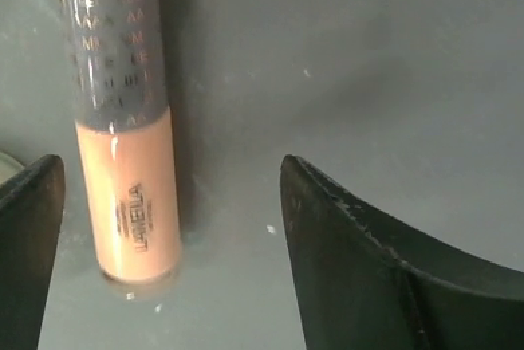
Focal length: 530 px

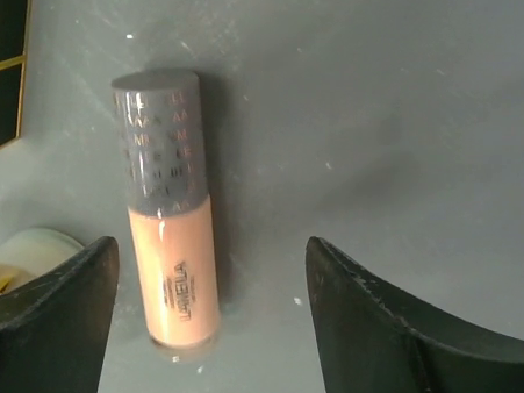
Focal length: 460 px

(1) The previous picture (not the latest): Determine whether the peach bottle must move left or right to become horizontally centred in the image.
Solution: right
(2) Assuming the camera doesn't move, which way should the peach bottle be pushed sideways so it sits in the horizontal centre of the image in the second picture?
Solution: right
